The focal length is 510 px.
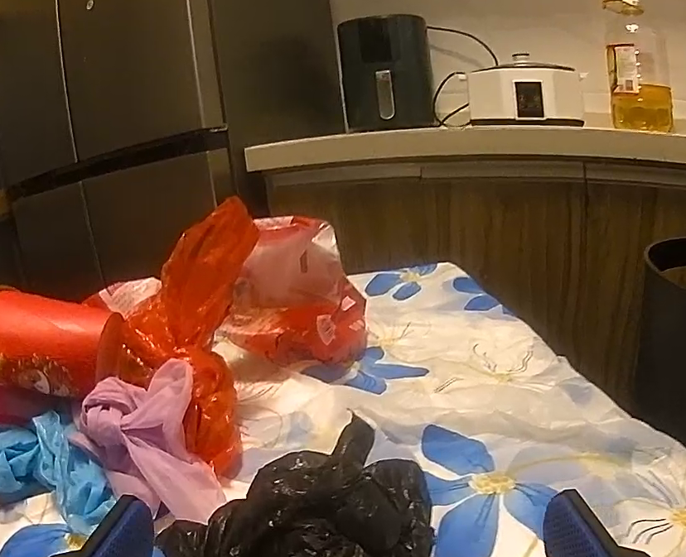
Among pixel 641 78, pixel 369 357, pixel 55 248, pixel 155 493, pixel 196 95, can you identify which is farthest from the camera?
pixel 55 248

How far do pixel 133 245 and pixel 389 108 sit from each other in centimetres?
65.2

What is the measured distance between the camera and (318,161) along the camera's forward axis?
3.181 feet

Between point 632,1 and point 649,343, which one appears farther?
point 632,1

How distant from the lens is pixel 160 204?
38.59 inches

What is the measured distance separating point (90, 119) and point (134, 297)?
834 millimetres

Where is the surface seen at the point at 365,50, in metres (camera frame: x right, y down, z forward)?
(0.054, -0.564, 1.176)

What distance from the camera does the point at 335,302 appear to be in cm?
32.1

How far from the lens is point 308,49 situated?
4.192ft

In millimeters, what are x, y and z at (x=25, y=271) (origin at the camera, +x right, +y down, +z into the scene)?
(-884, -53, 1243)

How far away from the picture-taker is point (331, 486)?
15.5 cm

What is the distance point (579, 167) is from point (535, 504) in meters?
0.742

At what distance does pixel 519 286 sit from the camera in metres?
0.910

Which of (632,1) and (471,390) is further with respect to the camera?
(632,1)

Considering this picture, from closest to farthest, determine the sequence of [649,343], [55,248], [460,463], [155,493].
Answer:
[155,493]
[460,463]
[649,343]
[55,248]

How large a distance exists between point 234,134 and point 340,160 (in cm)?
22.2

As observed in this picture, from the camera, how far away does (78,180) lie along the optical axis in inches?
41.27

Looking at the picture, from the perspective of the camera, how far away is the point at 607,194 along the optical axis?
2.629 ft

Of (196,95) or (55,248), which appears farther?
(55,248)

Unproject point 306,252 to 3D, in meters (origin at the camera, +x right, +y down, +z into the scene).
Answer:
(-0.023, -0.016, 0.324)

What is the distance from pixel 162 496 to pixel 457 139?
79.3 centimetres

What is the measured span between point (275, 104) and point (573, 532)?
1.151 metres

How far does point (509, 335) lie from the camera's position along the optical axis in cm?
40.4
